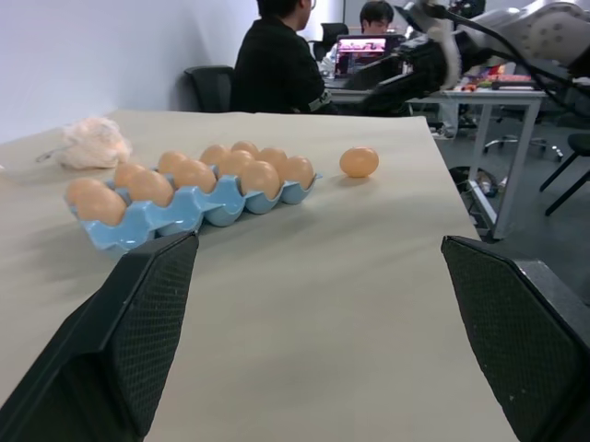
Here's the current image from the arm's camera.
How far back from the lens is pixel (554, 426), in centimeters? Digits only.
6.2
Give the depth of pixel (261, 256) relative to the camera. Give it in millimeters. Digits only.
317
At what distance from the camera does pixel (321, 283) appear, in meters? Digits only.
0.277
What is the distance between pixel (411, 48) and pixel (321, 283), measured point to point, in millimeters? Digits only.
279
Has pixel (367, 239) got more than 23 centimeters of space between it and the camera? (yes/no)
Yes.
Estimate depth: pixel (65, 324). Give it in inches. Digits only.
2.4
